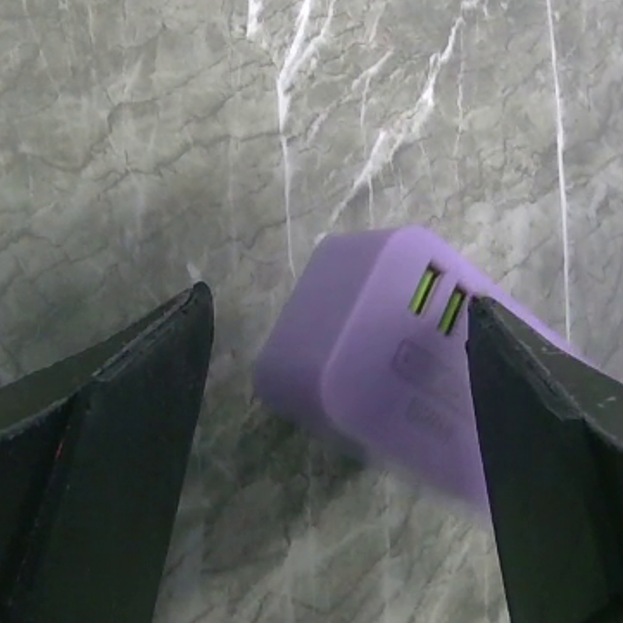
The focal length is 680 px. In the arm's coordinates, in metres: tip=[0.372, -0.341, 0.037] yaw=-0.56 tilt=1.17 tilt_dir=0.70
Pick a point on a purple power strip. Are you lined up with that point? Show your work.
Purple power strip: pixel (363, 352)
Spot straight below the gripper: (336, 307)
Offset right in the picture ~ 0.001 m
Offset up in the picture ~ -0.010 m
Picture right, in the arm's axes = (cos(yaw), sin(yaw)) = (cos(-0.56), sin(-0.56)) = (0.847, -0.531)
Picture up, in the arm's axes = (-sin(yaw), cos(yaw)) = (0.531, 0.847)
Move = offset right * picture right + offset up * picture up = 0.001 * (0.847, -0.531) + (-0.010) * (0.531, 0.847) = (-0.004, -0.009) m
Goal = tip + move = (0.372, -0.341) + (-0.004, -0.009) = (0.368, -0.350) m
Distance to move = sqrt((-0.004)**2 + (-0.009)**2) = 0.010 m
Lined up (within 0.02 m)? 0.010 < 0.02, so yes
